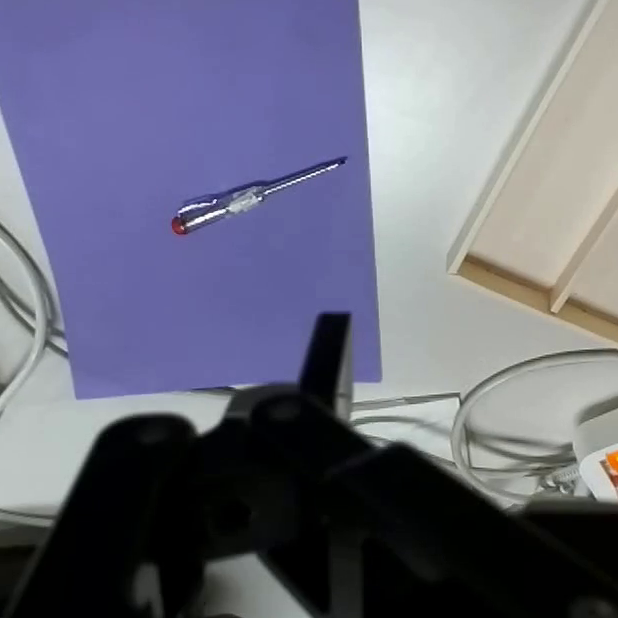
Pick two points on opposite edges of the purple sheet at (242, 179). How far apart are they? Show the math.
True size ≈ 25.7 cm
Opposite edges: (28, 193), (368, 172)
Size in the image = sqrt((368 - 28)^2 + (193 - 172)^2) = 341 px
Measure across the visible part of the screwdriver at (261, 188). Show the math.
True size ≈ 14.4 cm
Opposite edges: (171, 223), (345, 157)
Size in the image = sqrt((345 - 171)^2 + (223 - 157)^2) = 186 px
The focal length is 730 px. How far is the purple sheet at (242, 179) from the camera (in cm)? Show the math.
Depth = focal length * true size / size in the image = 730 * 25.7 / 341 = 55.0 cm
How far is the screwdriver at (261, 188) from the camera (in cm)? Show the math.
Depth = focal length * true size / size in the image = 730 * 14.4 / 186 = 56.5 cm
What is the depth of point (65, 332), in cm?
61.4
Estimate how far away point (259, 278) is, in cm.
58.3
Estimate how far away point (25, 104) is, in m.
0.516
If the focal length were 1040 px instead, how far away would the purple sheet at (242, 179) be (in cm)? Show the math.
Depth = focal length * true size / size in the image = 1040 * 25.7 / 341 = 78.4 cm
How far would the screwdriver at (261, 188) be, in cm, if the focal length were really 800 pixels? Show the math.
Depth = focal length * true size / size in the image = 800 * 14.4 / 186 = 61.9 cm
